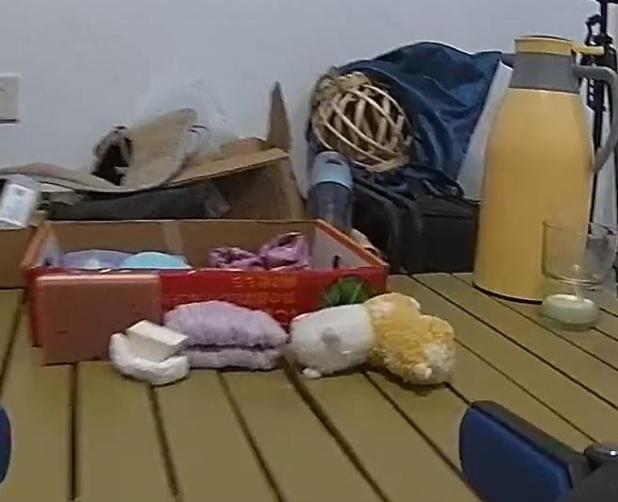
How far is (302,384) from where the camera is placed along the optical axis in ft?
1.80

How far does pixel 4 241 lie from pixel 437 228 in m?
0.56

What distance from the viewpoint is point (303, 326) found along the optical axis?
560 millimetres

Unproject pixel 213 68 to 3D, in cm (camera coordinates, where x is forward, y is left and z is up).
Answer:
(132.3, 18.0, 35.2)

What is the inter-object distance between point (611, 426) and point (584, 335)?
0.700 ft

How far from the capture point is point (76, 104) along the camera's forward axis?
1.26 m

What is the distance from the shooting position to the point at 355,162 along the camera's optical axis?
4.194 feet

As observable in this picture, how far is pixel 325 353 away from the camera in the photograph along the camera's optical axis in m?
0.55

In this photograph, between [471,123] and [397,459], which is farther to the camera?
[471,123]

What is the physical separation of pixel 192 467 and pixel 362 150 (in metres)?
0.93

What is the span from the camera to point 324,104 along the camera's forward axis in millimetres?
1296

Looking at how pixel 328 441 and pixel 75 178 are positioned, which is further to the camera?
pixel 75 178

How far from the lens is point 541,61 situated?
2.510ft

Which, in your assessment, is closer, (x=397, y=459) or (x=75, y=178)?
(x=397, y=459)

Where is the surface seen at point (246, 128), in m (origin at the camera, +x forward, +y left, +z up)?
(1.366, 0.120, 0.239)

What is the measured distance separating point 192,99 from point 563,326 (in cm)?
84.3

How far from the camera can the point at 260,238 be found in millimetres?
825

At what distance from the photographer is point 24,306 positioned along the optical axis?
0.68 metres

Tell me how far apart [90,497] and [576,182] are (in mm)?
625

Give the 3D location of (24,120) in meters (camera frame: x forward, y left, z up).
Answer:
(1.238, 0.533, 0.247)

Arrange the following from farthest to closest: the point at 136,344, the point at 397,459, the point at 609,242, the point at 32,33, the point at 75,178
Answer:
the point at 32,33
the point at 75,178
the point at 609,242
the point at 136,344
the point at 397,459

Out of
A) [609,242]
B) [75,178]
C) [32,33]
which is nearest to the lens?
[609,242]

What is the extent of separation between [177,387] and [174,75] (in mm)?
910
